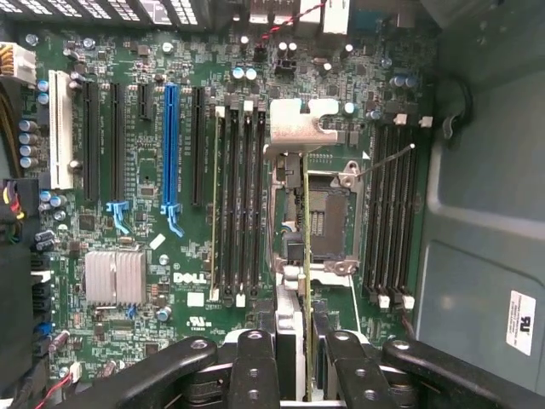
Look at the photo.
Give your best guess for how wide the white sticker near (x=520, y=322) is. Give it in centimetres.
1.3 cm
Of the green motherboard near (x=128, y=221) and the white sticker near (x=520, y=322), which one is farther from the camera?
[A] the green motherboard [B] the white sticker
A
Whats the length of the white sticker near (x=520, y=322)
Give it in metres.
0.030 m
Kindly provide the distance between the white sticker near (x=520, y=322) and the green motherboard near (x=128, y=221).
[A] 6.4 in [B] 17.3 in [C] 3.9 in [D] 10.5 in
D
